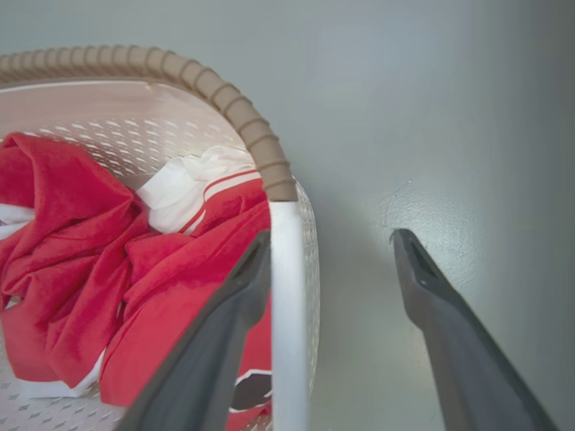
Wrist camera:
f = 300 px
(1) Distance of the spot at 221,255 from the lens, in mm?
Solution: 171 mm
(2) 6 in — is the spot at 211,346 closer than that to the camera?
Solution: yep
